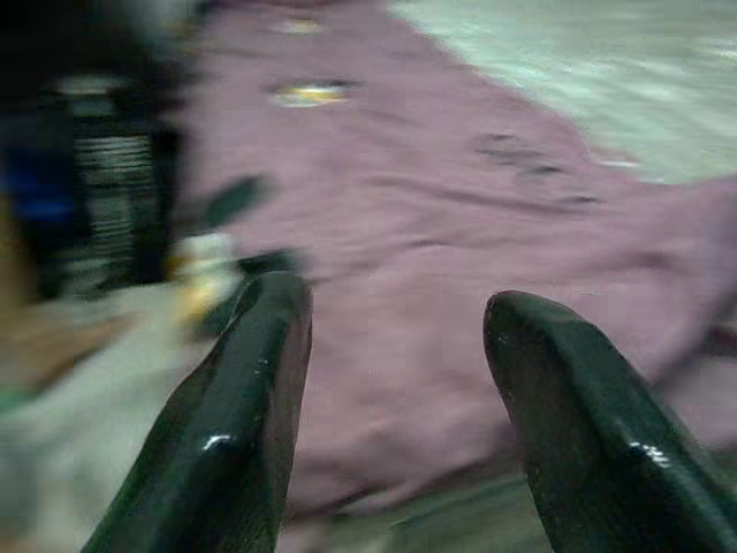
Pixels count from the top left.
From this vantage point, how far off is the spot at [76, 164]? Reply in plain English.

From the lens, the spot at [76, 164] is about 97.8 centimetres away.

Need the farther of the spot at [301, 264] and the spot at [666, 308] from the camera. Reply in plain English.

When the spot at [301, 264] and the spot at [666, 308] are compared by camera distance, the farther is the spot at [301, 264].

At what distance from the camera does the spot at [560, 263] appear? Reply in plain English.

The spot at [560, 263] has a depth from the camera of 32.1 centimetres.

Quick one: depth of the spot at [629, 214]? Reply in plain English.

The distance from the camera to the spot at [629, 214] is 34.0 centimetres.

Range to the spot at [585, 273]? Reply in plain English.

The image puts the spot at [585, 273] at a depth of 31.6 centimetres.

